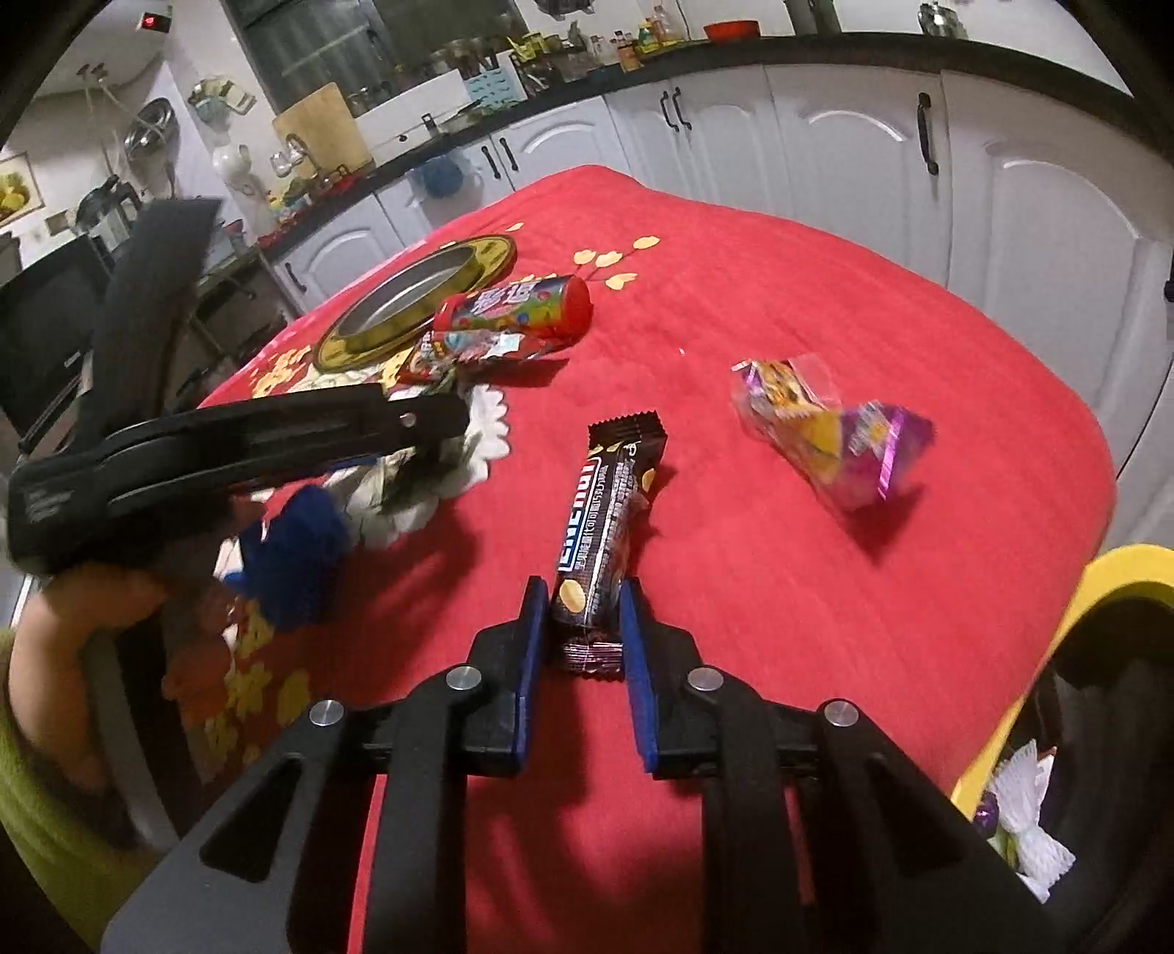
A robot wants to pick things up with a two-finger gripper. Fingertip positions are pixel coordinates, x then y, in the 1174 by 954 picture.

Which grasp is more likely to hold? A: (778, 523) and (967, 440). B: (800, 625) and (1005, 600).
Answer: A

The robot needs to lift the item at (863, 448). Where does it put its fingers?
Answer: [[781, 502], [947, 427]]

